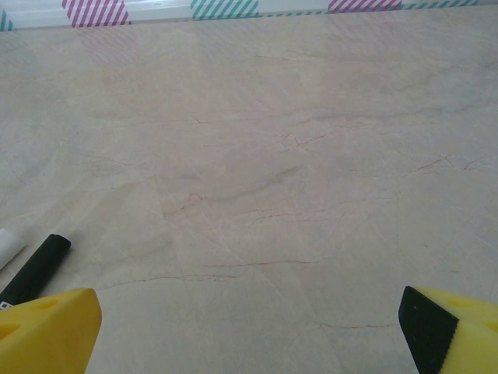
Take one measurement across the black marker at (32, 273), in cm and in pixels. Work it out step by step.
Real size ≈ 1.5 cm
Edges: (24, 266), (45, 284)
Size in the image = √((45 - 24)² + (284 - 266)²) = 28 px
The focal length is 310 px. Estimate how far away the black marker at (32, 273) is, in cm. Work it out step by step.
Distance from the camera = focal length × real size / size in the image = 310 × 1.5 / 28 = 16.6 cm
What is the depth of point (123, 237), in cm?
19.2
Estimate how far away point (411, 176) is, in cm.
19.9
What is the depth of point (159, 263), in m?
0.178
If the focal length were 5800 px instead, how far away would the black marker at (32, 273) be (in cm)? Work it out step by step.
Distance from the camera = focal length × real size / size in the image = 5800 × 1.5 / 28 = 310.7 cm
